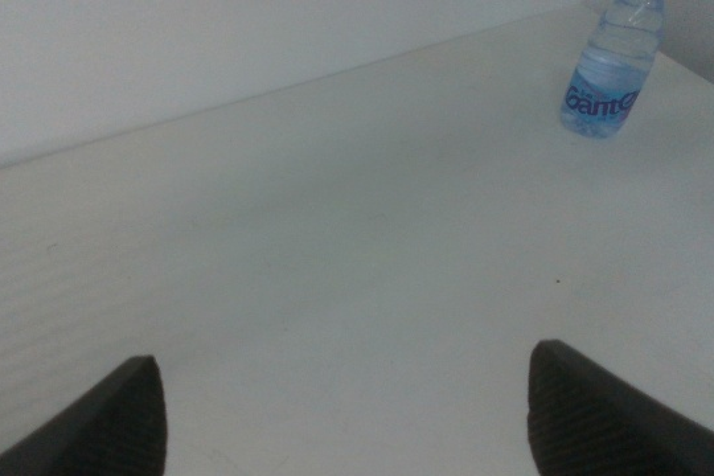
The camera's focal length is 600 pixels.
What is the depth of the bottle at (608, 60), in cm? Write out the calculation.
Physical size ≈ 6.5 cm
Edges: (585, 50), (646, 78)
Size in the image = √((646 − 585)² + (78 − 50)²) = 67 px
Depth = focal length × physical size ÷ size in the image = 600 × 6.5 ÷ 67 = 58.2 cm
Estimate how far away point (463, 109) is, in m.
0.684
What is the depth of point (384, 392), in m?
0.429
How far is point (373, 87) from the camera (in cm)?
70.6
